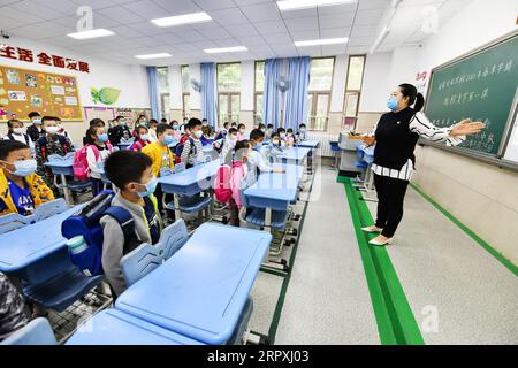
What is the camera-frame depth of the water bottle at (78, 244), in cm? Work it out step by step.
Edge pixels: (68, 249), (85, 240)
Physical size parallel to the image plane: about 8.6 cm
Apparent size = sqrt((85 - 68)^2 + (249 - 240)^2) = 19 px
Focal length: about 230 px
Distance from the camera = focal length * physical size / apparent size = 230 * 8.6 / 19 = 104.1 cm
